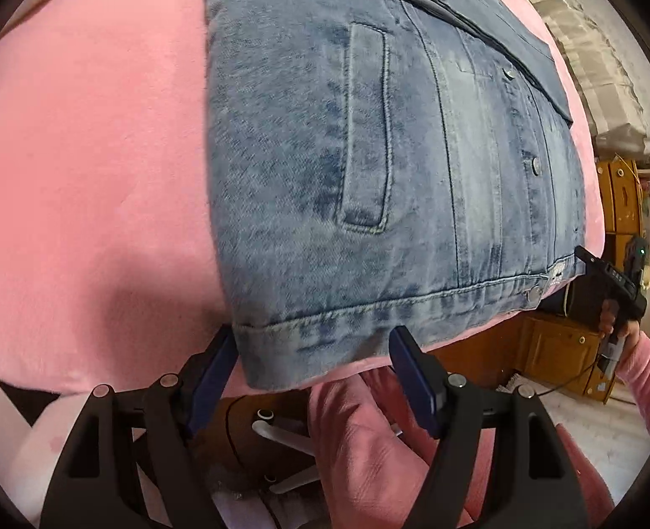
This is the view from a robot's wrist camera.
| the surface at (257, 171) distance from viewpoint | 0.10m. |
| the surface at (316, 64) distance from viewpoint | 0.10m. |
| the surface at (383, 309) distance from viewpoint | 0.13m. |
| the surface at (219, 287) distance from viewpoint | 0.11m. |
